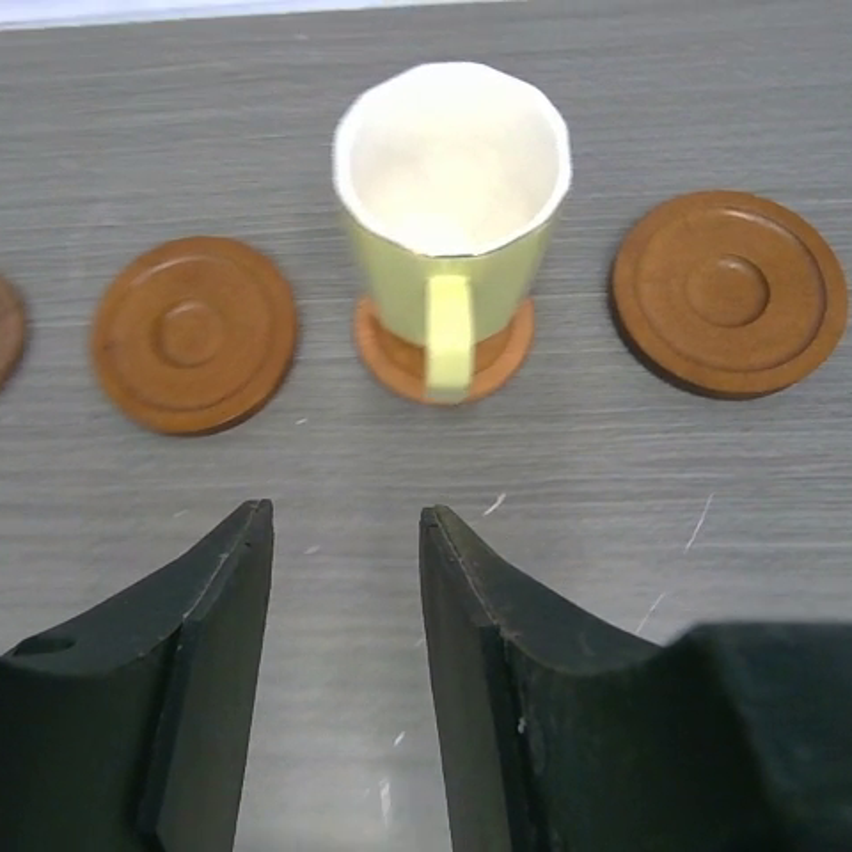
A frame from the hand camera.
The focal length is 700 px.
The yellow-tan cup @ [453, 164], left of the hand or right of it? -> right
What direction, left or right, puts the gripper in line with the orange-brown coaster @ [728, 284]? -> right
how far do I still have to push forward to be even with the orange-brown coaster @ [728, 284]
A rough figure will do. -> around 0.19 metres
